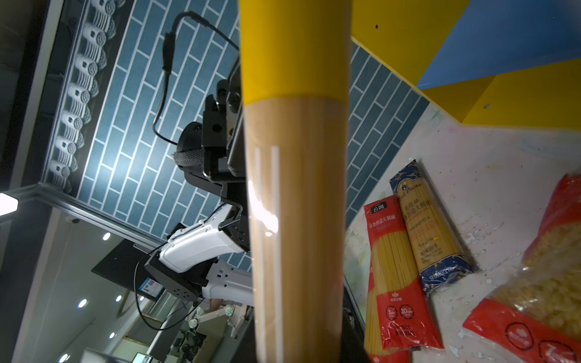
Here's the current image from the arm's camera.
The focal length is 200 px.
Question: I'd like to know the distance between pixel (x=147, y=101) and pixel (x=378, y=340). Report lengths in m. Number only.
Answer: 0.795

Question: What's the as-the-crow-flies distance from pixel (x=512, y=299) to pixel (x=428, y=262) (m)? Number only.
Answer: 0.143

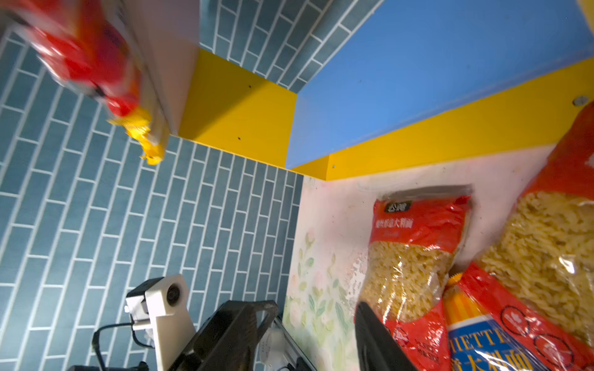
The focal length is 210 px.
Question: I'd like to know the distance between pixel (x=299, y=212) and pixel (x=273, y=30). Report lengths in m. Number only.
Answer: 0.507

Question: What's the as-the-crow-flies distance from pixel (x=313, y=288) to pixel (x=412, y=179) (m)? Number only.
Answer: 0.377

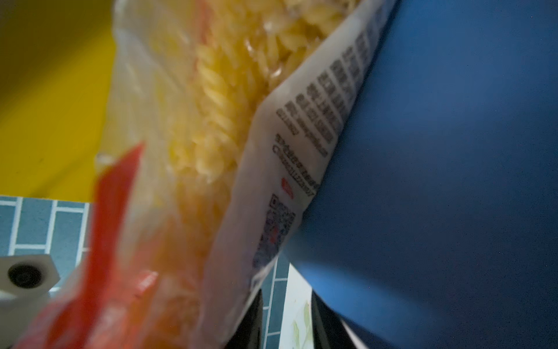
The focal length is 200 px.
Question: I'd like to know the distance between pixel (x=54, y=99) and pixel (x=67, y=43). Report lengths in m. Number only.
Answer: 0.039

Question: What's the as-the-crow-flies distance from pixel (x=89, y=95) to pixel (x=277, y=278) (m)? Number only.
Answer: 0.450

